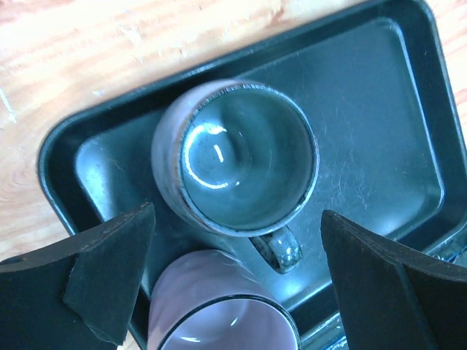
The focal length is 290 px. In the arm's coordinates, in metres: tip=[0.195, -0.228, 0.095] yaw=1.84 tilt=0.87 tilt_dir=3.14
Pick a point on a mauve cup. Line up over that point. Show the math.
Mauve cup: pixel (213, 291)
Going straight down, the gripper lands at: (210, 198)
Offset right in the picture ≈ -0.009 m
Offset up in the picture ≈ -0.045 m
Picture right, in the arm's axes = (cos(yaw), sin(yaw)) = (cos(1.84), sin(1.84)) = (-0.266, 0.964)
Picture up, in the arm's axes = (-sin(yaw), cos(yaw)) = (-0.964, -0.266)
Move = offset right · picture right + offset up · picture up = -0.009 · (-0.266, 0.964) + (-0.045) · (-0.964, -0.266) = (0.046, 0.003) m
Goal = tip + move = (0.195, -0.228) + (0.046, 0.003) = (0.241, -0.225) m
Length of the move = √(0.046² + 0.003²) = 0.046 m
Already lined up (within 0.02 m)? 0.046 ≥ 0.02, so no
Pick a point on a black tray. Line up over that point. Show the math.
Black tray: pixel (362, 68)
Going straight down, the gripper lands at: (210, 198)
Offset right in the picture ≈ 0.142 m
Offset up in the picture ≈ 0.116 m
Picture right, in the arm's axes = (cos(yaw), sin(yaw)) = (cos(1.84), sin(1.84)) = (-0.266, 0.964)
Picture up, in the arm's axes = (-sin(yaw), cos(yaw)) = (-0.964, -0.266)
Move = offset right · picture right + offset up · picture up = 0.142 · (-0.266, 0.964) + 0.116 · (-0.964, -0.266) = (-0.150, 0.106) m
Goal = tip + move = (0.195, -0.228) + (-0.150, 0.106) = (0.045, -0.122) m
Length of the move = √((-0.150)² + 0.106²) = 0.184 m
Already lined up (within 0.02 m)? 0.184 ≥ 0.02, so no
